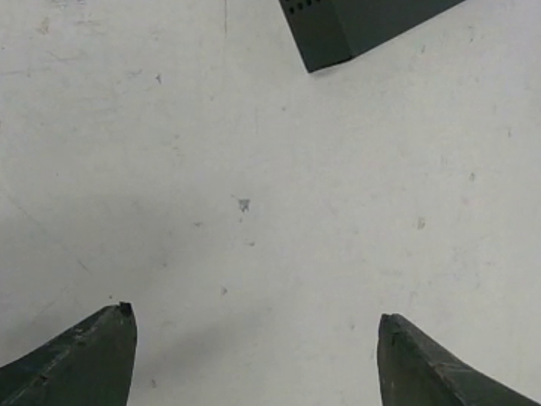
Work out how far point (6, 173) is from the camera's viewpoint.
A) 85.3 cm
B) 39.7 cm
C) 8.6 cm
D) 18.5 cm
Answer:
D
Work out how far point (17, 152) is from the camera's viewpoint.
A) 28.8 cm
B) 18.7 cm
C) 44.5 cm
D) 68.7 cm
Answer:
B
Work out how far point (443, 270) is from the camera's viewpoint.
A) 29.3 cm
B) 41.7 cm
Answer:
A
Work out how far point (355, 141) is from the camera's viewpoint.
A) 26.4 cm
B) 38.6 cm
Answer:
A
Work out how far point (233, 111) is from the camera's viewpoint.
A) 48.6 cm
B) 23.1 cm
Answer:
B
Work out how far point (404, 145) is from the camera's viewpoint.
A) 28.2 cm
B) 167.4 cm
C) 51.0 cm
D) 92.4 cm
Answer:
A
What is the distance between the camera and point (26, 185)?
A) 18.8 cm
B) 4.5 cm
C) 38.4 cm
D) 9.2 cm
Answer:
A
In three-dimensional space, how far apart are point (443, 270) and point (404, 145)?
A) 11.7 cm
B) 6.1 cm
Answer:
B
